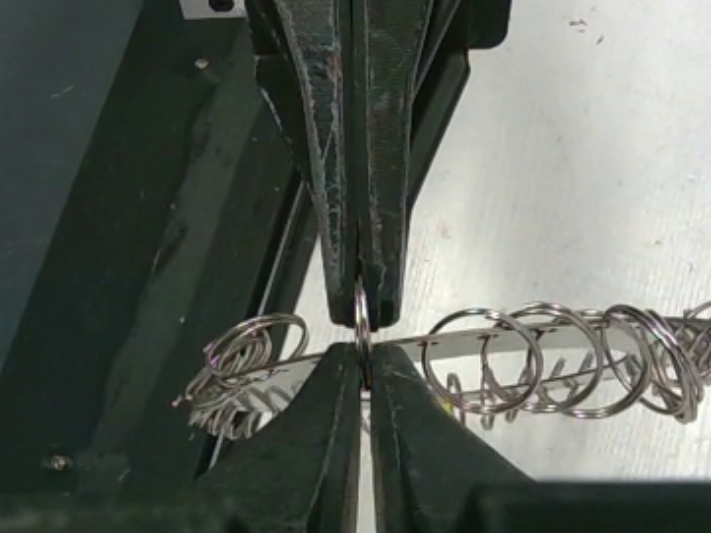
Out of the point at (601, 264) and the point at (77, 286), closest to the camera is the point at (601, 264).
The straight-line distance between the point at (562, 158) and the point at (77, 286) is 28 cm.
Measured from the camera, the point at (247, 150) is 45 cm away.
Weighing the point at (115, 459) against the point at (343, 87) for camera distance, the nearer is the point at (343, 87).
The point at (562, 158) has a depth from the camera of 41 cm.
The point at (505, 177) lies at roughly 41 cm from the camera.
